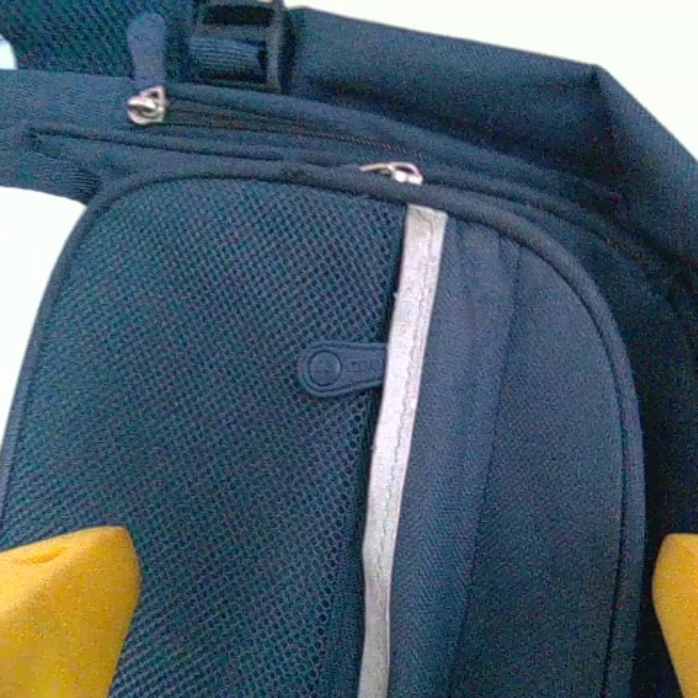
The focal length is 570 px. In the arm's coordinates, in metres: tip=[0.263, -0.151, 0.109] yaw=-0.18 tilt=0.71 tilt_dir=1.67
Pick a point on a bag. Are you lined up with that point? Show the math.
Bag: pixel (375, 316)
Going straight down, the gripper lands at: (426, 545)
Gap right in the image ≈ -0.011 m
Gap up in the image ≈ 0.052 m
Image right, in the arm's axes = (cos(yaw), sin(yaw)) = (cos(-0.18), sin(-0.18)) = (0.984, -0.179)
Image up, in the arm's axes = (-sin(yaw), cos(yaw)) = (0.179, 0.984)
Move = gap right × image right + gap up × image up = -0.011 × (0.984, -0.179) + 0.052 × (0.179, 0.984) = (-0.002, 0.053) m
Target = tip + move = (0.263, -0.151) + (-0.002, 0.053) = (0.261, -0.098) m
Distance to move = √((-0.002)² + 0.053²) = 0.053 m
Lined up (within 0.02 m)? 0.053 ≥ 0.02, so no
